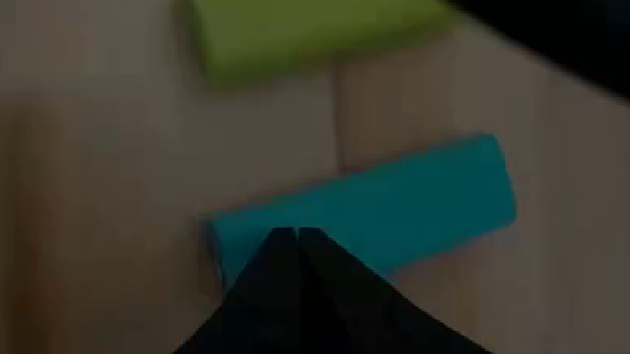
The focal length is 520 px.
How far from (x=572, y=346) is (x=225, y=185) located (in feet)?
0.368

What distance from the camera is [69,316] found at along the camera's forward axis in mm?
107

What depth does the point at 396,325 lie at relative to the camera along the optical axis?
6.7cm

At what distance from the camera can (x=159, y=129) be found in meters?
0.116

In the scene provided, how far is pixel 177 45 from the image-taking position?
119 mm

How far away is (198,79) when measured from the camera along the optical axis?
0.395 ft

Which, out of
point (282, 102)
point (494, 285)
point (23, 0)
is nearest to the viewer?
point (23, 0)

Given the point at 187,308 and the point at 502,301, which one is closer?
the point at 187,308

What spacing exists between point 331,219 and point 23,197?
0.067m

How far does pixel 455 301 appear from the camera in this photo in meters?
0.145

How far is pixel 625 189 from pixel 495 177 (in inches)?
2.42

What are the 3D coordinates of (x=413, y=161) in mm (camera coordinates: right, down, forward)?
(23, -4, 128)

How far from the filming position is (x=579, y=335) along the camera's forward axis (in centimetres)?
16.1

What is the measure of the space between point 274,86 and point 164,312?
59 mm

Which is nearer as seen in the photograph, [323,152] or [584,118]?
[323,152]

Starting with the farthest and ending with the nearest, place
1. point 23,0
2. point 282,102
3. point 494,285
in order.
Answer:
point 494,285 > point 282,102 > point 23,0

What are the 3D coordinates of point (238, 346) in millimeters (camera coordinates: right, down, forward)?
(-9, 20, 60)

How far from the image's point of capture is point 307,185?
5.12 inches

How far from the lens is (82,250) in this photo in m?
0.108

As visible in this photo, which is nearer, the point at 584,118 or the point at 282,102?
the point at 282,102

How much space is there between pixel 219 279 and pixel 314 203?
0.092 ft

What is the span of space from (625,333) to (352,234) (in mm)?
102

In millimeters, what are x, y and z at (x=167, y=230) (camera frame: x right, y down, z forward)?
(-34, 12, 116)
